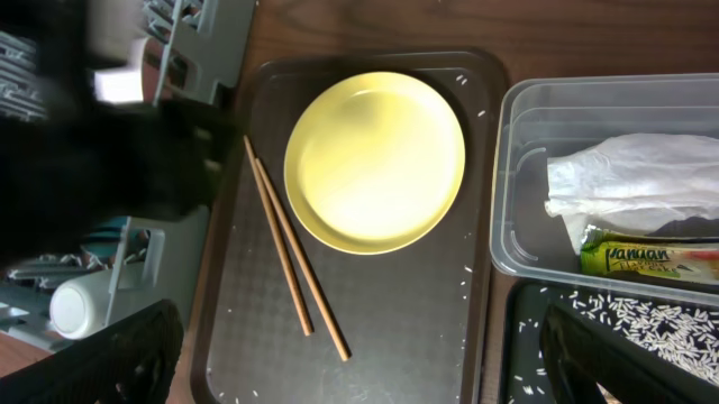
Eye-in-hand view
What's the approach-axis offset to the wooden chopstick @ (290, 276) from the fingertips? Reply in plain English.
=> Along the tool axis, the wooden chopstick @ (290, 276) sits beyond the tool tip by 245 millimetres.
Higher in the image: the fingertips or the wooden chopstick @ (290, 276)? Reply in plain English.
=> The wooden chopstick @ (290, 276) is higher in the image.
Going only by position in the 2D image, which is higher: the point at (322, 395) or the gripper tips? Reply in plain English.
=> The gripper tips are higher in the 2D image.
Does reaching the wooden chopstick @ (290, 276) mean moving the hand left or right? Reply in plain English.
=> Measured against the claw, the wooden chopstick @ (290, 276) lies left.
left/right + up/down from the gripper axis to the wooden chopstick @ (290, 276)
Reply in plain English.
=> To line the gripper up with the wooden chopstick @ (290, 276) in its own frame, it should move 71 millimetres left and 162 millimetres down.
